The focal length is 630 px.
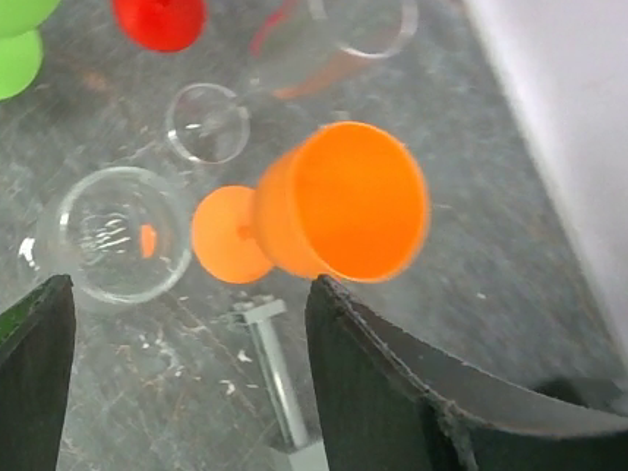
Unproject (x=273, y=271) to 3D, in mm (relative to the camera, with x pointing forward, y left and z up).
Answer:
(491, 33, -27)

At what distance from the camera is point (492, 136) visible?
0.62 m

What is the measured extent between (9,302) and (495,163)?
0.44m

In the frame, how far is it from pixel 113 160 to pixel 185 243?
0.19 m

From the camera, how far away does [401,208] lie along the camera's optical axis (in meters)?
0.37

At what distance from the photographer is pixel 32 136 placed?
41.0 centimetres

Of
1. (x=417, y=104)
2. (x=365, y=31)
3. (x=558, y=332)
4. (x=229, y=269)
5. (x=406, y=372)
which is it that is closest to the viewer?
(x=406, y=372)

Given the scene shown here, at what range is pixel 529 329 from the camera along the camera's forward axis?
0.61 metres

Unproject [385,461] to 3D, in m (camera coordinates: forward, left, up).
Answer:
(0.092, -0.009, -0.031)

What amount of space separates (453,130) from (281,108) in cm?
17.2

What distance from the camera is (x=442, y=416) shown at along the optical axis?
0.245 ft

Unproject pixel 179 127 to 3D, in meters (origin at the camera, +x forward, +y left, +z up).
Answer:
(0.465, 0.102, 0.081)

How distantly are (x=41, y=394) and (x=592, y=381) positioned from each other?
36.9 centimetres

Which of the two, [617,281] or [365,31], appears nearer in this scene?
[365,31]

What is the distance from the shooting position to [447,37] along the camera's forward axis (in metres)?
0.61

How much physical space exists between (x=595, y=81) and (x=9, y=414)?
61.2 cm

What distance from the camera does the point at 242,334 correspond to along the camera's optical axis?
0.47 meters

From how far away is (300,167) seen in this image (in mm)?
388

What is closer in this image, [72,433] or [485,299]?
[72,433]

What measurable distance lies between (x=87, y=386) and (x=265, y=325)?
132 mm

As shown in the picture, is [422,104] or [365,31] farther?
[422,104]

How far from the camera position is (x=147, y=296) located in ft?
0.87

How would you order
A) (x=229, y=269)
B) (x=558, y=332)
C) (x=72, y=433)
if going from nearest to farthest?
1. (x=72, y=433)
2. (x=229, y=269)
3. (x=558, y=332)
